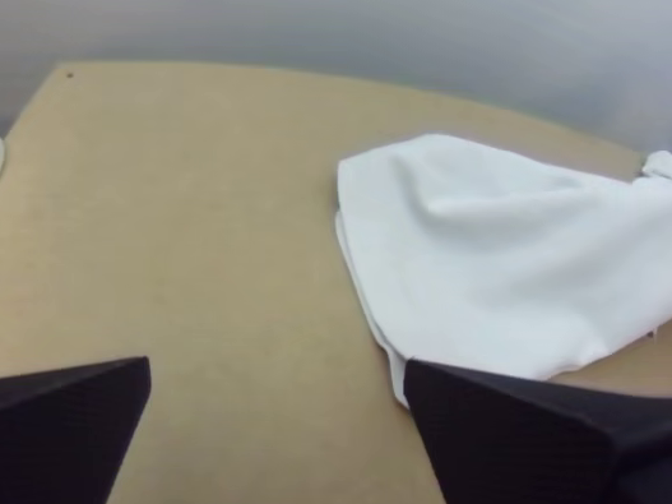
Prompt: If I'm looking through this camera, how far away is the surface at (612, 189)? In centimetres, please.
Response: about 27.7 centimetres

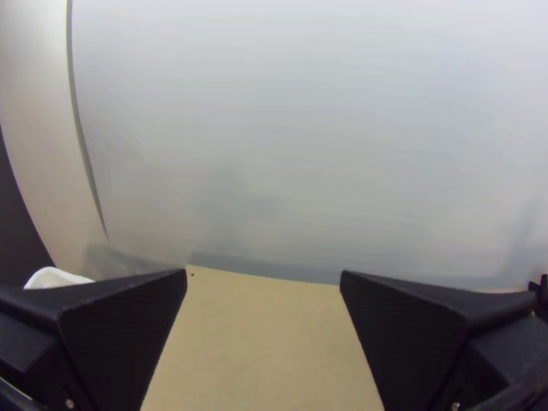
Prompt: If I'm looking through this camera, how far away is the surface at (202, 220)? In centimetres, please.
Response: about 64.4 centimetres

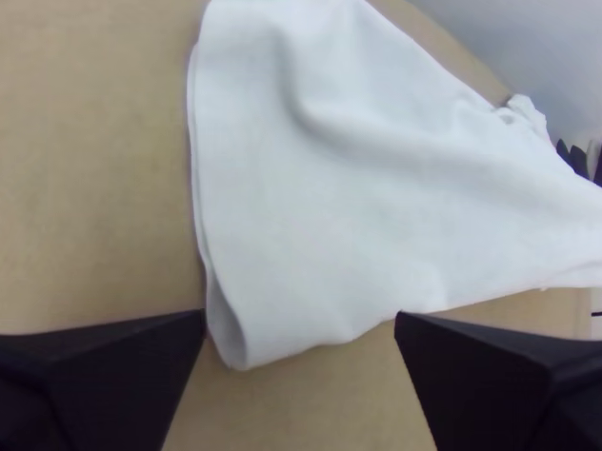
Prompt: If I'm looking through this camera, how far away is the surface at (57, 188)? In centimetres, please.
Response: about 11.0 centimetres

